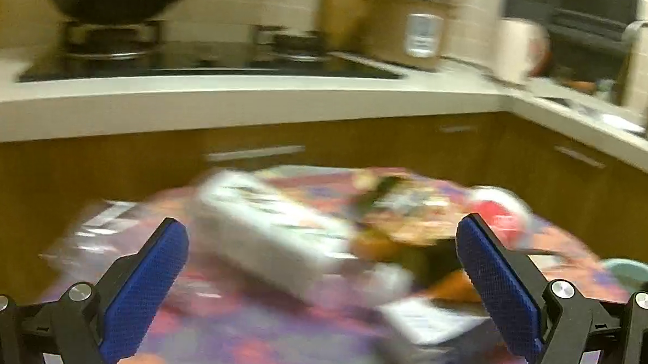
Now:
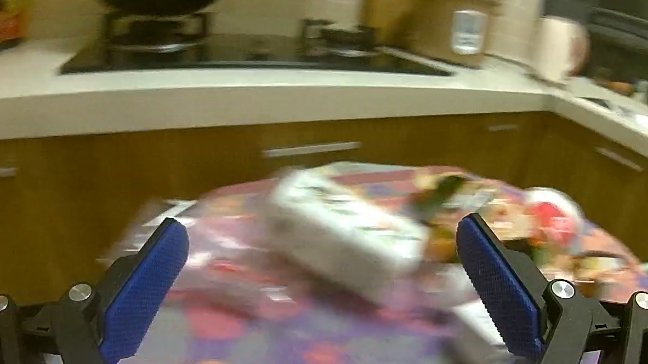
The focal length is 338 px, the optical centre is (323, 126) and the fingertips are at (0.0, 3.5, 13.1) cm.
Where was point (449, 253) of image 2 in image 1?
[381, 252]
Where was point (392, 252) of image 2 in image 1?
[314, 250]
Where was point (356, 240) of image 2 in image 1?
[279, 238]
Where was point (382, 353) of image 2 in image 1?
[312, 351]
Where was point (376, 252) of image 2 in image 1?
[298, 250]
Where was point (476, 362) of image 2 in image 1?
[405, 362]
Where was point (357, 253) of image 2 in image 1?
[281, 252]
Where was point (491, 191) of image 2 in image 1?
[428, 190]
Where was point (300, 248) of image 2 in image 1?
[229, 247]
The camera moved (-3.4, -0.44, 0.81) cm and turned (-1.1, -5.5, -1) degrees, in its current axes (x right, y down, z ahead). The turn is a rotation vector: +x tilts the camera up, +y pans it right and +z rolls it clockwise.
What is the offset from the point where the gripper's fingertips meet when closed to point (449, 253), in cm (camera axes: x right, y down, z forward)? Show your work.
Match in image 1: (381, 252)
Lens distortion: too large to triangulate
Depth by eye ≈ 26.8 cm
Right of the camera ≈ 11.1 cm
Down from the camera ≈ 11.2 cm
From the fingertips = (right, down, depth) - fingertips = (11.1, 11.2, 26.8) - (0.0, 3.5, 13.1) = (11.1, 7.7, 13.7) cm
Would closing now pinch that exact spot? no
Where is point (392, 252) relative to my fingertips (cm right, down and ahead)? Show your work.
Match in image 1: (314, 250)
Lens distortion: too large to triangulate
Depth by eye ≈ 22.4 cm
Right of the camera ≈ 4.9 cm
Down from the camera ≈ 9.0 cm
From the fingertips = (right, down, depth) - fingertips = (4.9, 9.0, 22.4) - (0.0, 3.5, 13.1) = (4.9, 5.5, 9.3) cm
Would closing now pinch that exact spot? no
